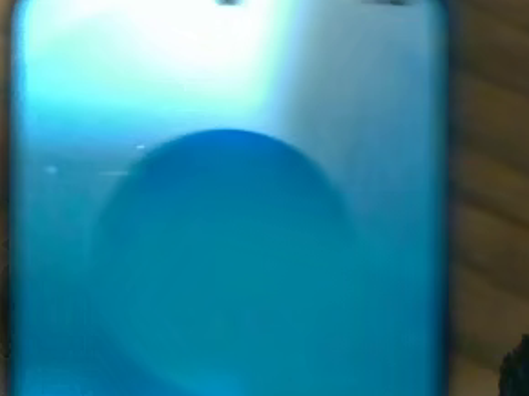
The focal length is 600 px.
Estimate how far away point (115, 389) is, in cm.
10.0
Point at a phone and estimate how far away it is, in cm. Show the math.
Position in the image: (228, 95)
Opposite edges: (10, 231), (446, 234)
Apparent size = sqrt((446 - 10)^2 + (234 - 231)^2) = 436 px
Actual size ≈ 7.6 cm
Depth = focal length * actual size / apparent size = 600 * 7.6 / 436 = 10.5 cm
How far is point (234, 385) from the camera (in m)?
0.100
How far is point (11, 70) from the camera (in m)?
0.102
